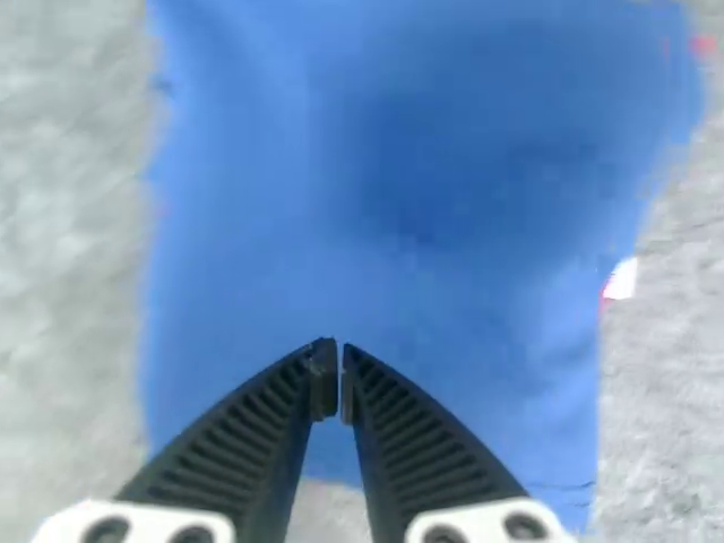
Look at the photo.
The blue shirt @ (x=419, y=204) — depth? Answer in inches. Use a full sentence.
The range from the camera to the blue shirt @ (x=419, y=204) is 7 inches.
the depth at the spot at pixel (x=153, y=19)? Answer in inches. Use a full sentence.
The camera sees the spot at pixel (x=153, y=19) at a depth of 6 inches.
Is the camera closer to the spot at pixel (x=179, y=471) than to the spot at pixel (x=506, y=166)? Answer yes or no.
Yes.
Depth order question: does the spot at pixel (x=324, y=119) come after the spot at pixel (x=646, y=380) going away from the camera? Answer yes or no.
No.
